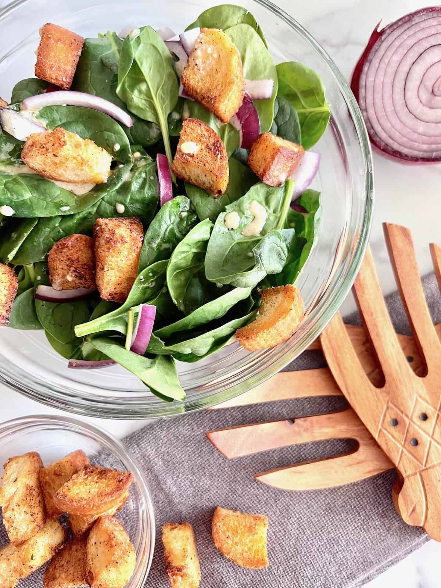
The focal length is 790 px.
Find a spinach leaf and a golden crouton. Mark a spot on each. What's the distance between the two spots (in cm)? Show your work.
Spinach leaf: pixel (305, 100), depth ≈ 40.4 cm
Golden crouton: pixel (214, 73), depth ≈ 37.2 cm
Offset in the image plane ≈ 4.6 cm
Depth offset = 40.4 - 37.2 = 3.2 cm
Distance = √(offset in the image plane² + depth offset²) = √(4.6² + 3.2²) = 5.6 cm
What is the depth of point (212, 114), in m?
0.390
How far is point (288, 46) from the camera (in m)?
0.426
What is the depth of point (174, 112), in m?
0.404
